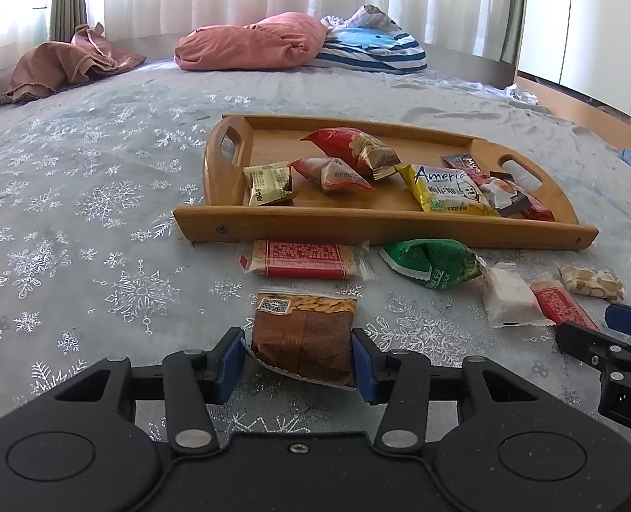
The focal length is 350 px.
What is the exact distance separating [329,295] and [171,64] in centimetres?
141.5

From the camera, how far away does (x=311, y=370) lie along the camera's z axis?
136 millimetres

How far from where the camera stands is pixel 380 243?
243 millimetres

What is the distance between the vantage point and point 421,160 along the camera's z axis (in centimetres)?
39.2

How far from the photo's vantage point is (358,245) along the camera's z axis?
0.24 m

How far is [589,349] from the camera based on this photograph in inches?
5.70

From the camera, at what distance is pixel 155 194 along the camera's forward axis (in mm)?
274

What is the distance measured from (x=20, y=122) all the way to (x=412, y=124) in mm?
826

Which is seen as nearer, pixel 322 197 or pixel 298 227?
pixel 298 227

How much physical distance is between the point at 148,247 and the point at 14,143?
0.47 metres

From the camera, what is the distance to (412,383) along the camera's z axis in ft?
0.27

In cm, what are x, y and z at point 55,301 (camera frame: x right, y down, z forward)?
(-14.9, 2.7, 16.1)

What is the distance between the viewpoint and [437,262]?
0.676ft

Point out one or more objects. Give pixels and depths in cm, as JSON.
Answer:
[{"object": "wooden tray", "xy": [375, 231], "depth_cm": 23.7}, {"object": "brown snack packet", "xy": [300, 336], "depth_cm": 14.0}, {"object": "flat red packet", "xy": [300, 258], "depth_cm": 21.4}]

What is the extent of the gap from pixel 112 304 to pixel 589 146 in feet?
3.52

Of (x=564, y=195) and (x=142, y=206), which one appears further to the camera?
(x=564, y=195)

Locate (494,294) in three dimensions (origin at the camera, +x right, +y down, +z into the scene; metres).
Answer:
(0.106, 0.023, 0.188)

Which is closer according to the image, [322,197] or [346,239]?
[346,239]
